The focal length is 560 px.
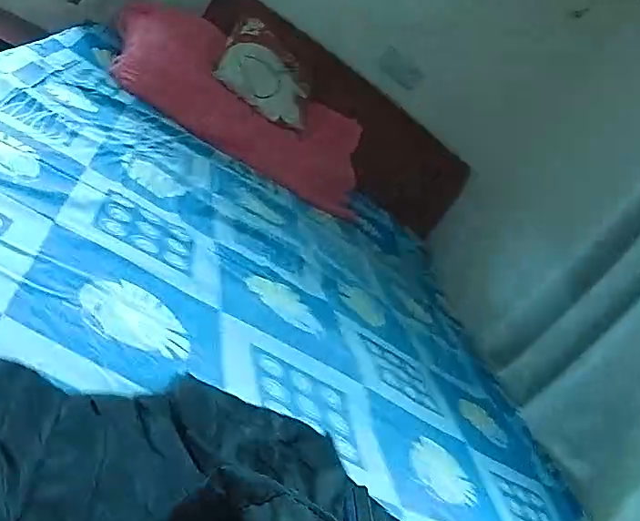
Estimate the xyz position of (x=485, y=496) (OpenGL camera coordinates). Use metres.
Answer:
(0.269, -0.370, -0.811)

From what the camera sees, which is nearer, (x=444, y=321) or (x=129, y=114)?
(x=129, y=114)

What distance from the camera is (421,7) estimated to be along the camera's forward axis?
184.6 cm

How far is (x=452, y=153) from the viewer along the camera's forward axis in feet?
6.829

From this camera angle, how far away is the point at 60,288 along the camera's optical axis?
53.7 cm

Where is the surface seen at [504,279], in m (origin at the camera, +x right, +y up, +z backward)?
(0.549, -0.043, -1.610)

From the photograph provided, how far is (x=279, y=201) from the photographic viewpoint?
4.500 ft

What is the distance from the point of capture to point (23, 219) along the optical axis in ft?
1.923

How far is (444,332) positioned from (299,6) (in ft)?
3.866

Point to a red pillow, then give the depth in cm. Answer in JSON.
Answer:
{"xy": [241, 116], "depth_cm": 149.2}

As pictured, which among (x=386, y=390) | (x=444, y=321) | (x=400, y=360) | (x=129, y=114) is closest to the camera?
(x=386, y=390)

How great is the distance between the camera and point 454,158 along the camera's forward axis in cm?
209.3

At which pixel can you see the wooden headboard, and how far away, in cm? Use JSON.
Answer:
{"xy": [405, 143], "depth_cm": 201.3}

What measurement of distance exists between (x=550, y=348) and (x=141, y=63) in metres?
1.237

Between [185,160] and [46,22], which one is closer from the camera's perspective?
[185,160]

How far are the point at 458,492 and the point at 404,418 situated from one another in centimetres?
14.7

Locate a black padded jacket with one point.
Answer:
[96, 489]

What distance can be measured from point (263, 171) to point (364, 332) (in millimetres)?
633

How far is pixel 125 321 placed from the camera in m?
0.571

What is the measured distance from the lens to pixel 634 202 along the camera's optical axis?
1168 mm

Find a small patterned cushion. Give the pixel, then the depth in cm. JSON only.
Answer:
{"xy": [264, 75], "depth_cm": 154.0}
